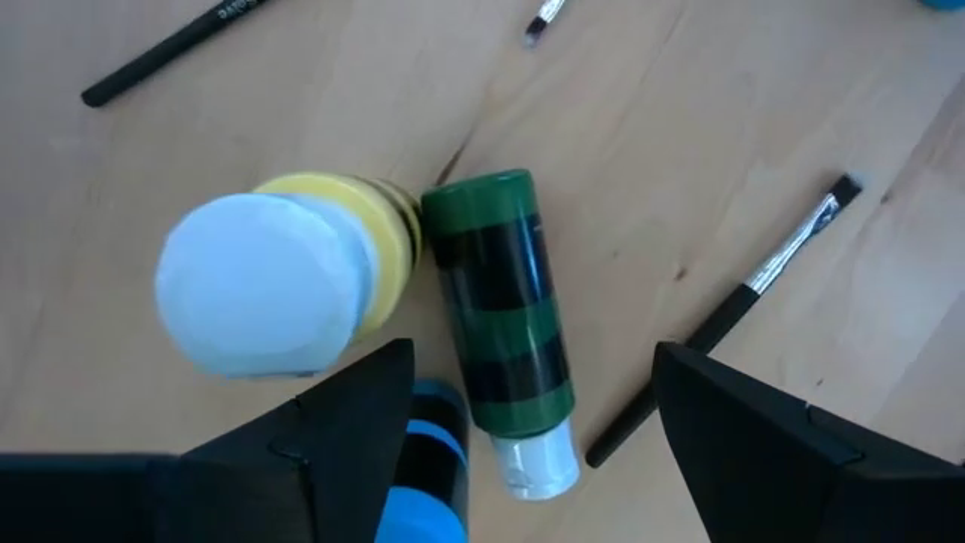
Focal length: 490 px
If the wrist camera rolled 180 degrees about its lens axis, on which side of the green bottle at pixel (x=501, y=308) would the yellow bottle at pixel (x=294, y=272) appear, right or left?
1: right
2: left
1
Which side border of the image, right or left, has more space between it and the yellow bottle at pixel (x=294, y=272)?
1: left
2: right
2
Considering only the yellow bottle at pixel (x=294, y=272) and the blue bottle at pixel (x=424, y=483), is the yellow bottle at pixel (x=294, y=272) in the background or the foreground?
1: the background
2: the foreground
2
